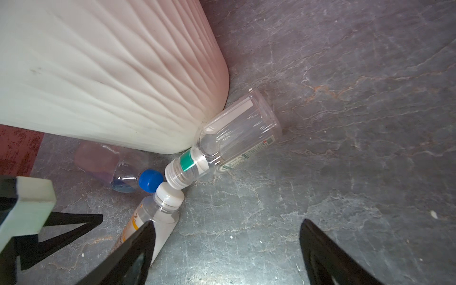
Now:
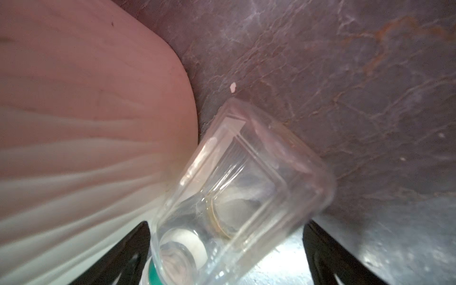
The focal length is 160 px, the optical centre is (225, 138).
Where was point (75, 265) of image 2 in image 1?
[171, 118]
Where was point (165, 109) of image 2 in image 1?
[218, 84]
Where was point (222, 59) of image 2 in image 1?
[249, 76]
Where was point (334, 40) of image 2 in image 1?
[299, 85]
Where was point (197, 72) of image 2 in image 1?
[234, 77]
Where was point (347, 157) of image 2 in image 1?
[290, 133]
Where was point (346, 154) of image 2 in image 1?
[290, 132]
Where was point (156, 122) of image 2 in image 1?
[214, 86]
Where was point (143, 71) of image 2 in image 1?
[217, 64]
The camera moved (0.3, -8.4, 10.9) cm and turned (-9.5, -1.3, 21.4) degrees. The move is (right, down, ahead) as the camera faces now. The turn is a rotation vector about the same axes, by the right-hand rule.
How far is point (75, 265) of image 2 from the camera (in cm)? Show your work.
Same point in image 1: (171, 118)
Lens distortion: small, but non-square pixels can throw off triangulation
Estimated depth ~ 7.5 cm
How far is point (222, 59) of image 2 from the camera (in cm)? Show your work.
Same point in image 1: (249, 76)
Lens distortion: small, but non-square pixels can throw off triangulation
Estimated depth ~ 13.3 cm
